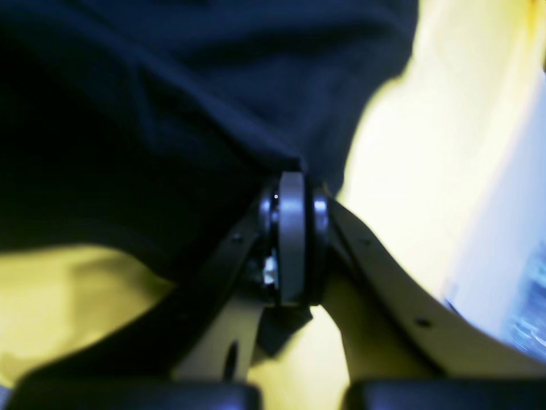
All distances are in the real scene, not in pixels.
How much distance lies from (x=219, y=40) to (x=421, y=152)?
23.1cm

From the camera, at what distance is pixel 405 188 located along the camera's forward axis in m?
0.31

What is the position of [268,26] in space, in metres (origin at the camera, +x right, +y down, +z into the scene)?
(-0.002, -0.111, 0.194)

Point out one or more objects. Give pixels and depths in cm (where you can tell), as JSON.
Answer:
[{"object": "dark fabric", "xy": [104, 114]}, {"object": "yellow cloth", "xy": [433, 143], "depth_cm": 32.5}]

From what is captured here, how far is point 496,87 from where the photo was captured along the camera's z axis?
384mm

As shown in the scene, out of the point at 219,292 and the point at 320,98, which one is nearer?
the point at 219,292

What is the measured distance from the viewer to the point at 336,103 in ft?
0.74

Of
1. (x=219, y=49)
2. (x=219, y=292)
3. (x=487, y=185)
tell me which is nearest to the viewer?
(x=219, y=292)

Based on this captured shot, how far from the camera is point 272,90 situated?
0.667ft

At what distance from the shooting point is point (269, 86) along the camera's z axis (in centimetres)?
20.2

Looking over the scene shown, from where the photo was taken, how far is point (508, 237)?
446 millimetres

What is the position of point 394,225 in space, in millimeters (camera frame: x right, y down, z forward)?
(122, 21, 303)

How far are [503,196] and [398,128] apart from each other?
0.26 meters

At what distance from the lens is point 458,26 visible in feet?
1.09

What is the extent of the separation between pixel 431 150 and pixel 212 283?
1.070ft

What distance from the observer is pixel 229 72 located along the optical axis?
0.19 metres

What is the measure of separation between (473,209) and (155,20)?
396 millimetres

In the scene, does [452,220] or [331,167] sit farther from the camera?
[452,220]
